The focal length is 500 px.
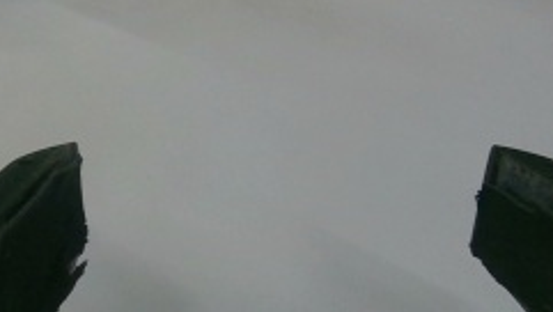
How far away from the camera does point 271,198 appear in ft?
0.624

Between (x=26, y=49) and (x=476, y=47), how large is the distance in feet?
0.805

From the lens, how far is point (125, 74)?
0.240 metres

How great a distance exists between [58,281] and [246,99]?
163 mm

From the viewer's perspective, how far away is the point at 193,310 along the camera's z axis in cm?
15.3

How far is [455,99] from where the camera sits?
0.816 feet

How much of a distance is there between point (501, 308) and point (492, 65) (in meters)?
0.153

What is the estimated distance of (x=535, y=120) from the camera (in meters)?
0.241

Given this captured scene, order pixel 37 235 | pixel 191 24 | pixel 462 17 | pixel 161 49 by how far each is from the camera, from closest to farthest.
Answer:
pixel 37 235
pixel 161 49
pixel 191 24
pixel 462 17

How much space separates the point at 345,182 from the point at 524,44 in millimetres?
165

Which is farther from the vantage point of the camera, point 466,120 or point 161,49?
point 161,49

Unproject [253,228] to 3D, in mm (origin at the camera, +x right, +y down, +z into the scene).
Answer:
(-9, 26, 178)

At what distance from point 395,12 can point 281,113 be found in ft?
0.429

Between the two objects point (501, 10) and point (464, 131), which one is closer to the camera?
point (464, 131)

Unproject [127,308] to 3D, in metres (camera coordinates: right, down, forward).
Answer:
(-0.046, 0.047, 0.150)

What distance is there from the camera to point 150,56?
25.5 centimetres

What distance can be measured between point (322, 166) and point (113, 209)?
0.275 feet

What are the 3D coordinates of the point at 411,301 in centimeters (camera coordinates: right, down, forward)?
(4.2, 4.6, 16.4)

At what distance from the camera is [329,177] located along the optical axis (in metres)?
0.201

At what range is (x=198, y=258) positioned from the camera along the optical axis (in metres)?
0.167

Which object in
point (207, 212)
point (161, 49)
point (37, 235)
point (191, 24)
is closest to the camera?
point (37, 235)

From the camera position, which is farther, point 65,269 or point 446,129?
point 446,129

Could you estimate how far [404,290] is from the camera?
167 mm
